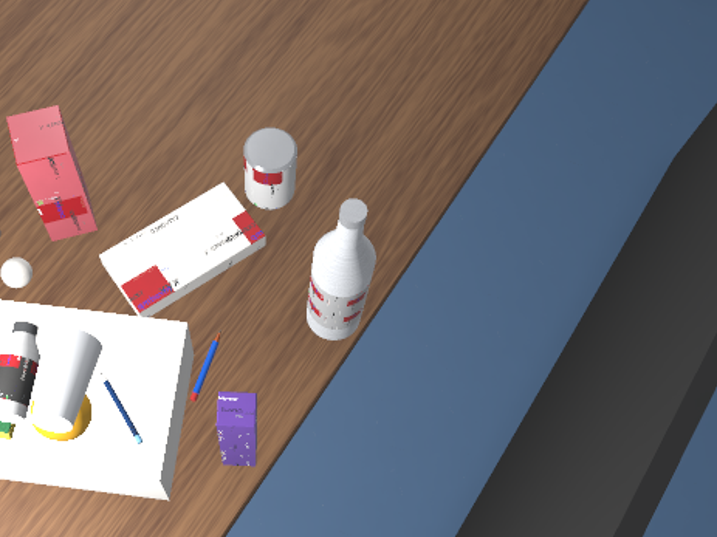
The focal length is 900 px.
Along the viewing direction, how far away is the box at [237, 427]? 99.0 cm
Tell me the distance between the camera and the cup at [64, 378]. 104.6 cm
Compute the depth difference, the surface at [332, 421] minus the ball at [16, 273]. 76.8 cm
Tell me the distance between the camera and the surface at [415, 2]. 151.7 cm
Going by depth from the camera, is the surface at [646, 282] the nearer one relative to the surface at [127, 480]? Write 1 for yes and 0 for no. 0
